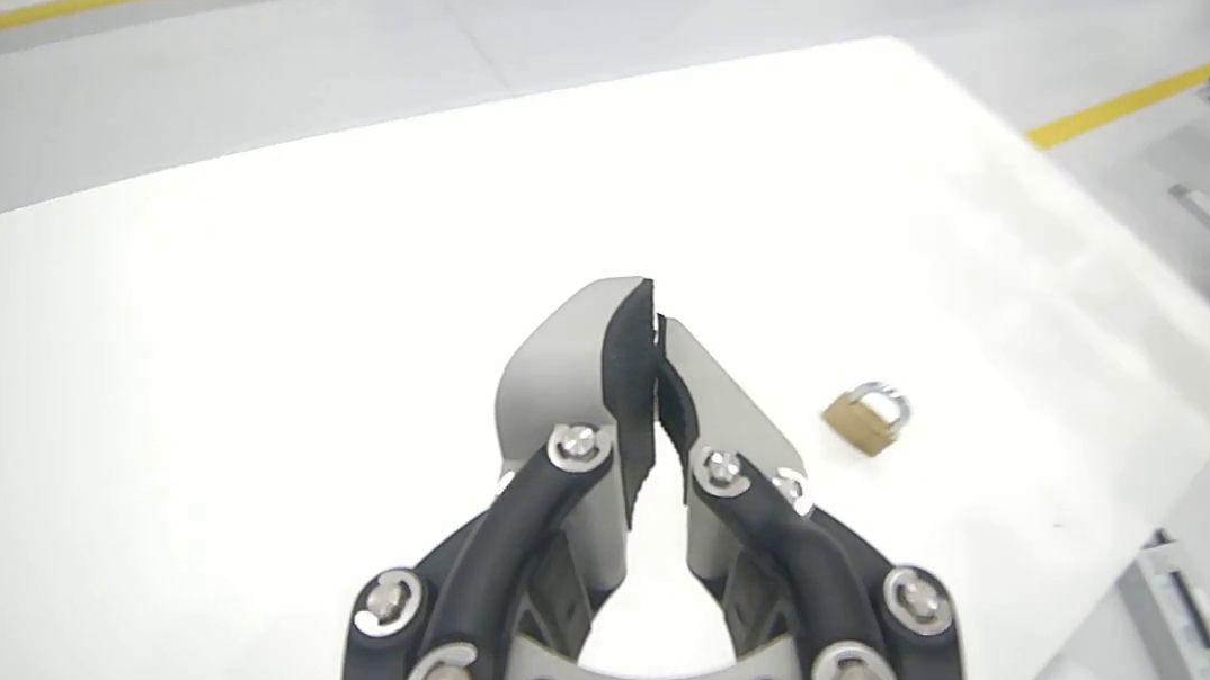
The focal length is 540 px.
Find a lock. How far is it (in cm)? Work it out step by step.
Pixel: (868, 418)
Edges: (848, 392), (896, 439)
Size in pixels = sqrt((896 - 848)^2 + (439 - 392)^2) = 67 px
True size: about 4.3 cm
Distance from the camera = focal length * true size / size in pixels = 540 * 4.3 / 67 = 34.7 cm
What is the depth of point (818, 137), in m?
0.56
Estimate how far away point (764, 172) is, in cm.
51.6
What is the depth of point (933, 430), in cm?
39.4
